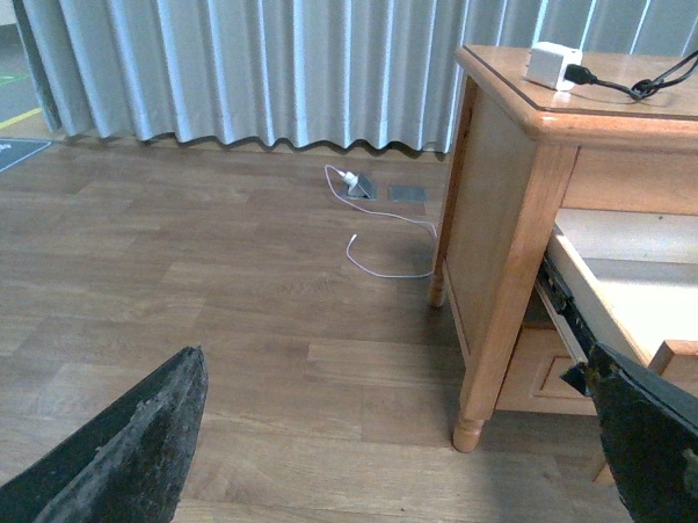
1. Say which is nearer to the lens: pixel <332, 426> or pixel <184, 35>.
Pixel <332, 426> is nearer the lens.
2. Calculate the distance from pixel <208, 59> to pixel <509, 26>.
About 1.02 metres apart.
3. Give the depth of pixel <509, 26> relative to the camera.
Its depth is about 1.51 metres.
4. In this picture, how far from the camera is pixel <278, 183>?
Approximately 1.53 metres.
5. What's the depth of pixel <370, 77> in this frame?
1.66 metres or so.
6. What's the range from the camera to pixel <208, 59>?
Its depth is about 1.63 metres.
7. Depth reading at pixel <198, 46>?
Looks like 1.62 metres.
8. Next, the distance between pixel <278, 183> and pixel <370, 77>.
About 0.52 metres apart.
